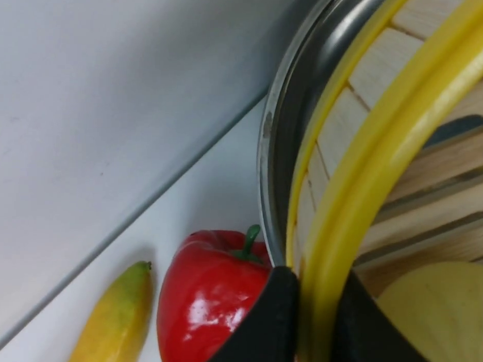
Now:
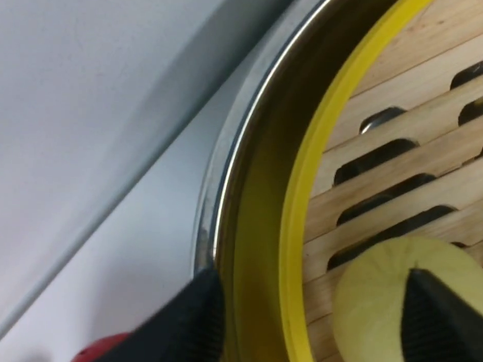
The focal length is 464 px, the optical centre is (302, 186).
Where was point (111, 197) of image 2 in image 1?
[211, 135]
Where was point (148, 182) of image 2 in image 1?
[238, 128]
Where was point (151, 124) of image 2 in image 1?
[247, 86]
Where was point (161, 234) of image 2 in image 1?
[243, 165]
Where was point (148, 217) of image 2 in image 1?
[235, 153]
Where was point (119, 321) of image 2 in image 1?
[209, 223]
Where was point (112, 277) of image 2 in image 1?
[206, 192]
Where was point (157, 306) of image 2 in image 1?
[236, 215]
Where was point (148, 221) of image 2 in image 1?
[235, 155]
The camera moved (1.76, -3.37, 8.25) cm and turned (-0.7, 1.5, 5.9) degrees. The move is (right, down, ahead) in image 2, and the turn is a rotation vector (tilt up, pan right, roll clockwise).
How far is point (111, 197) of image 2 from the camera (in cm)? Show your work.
In image 1: (211, 135)
Lens distortion: small
With the camera's turn undone = (211, 135) rotated by (0.7, -1.5, -5.9) degrees = (193, 139)
Disparity in x = 193 - 111 = 82 px
Pixels from centre = 193 - 302 = -109 px
Depth = (focal length × move right - pixels from centre × move ahead) / disparity = (464 × 1.76 - (-109) × 8.25) / 82 = (816.64 - (-899.25)) / 82 = 1715.89 / 82 = 20.9 cm
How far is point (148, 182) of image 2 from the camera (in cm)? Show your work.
In image 1: (238, 128)
Lens distortion: small
With the camera's turn undone = (238, 128) rotated by (0.7, -1.5, -5.9) degrees = (220, 130)
Disparity in x = 220 - 148 = 72 px
Pixels from centre = 220 - 302 = -82 px
Depth = (focal length × move right - pixels from centre × move ahead) / disparity = (464 × 1.76 - (-82) × 8.25) / 72 = (816.64 - (-676.5)) / 72 = 1493.14 / 72 = 20.7 cm
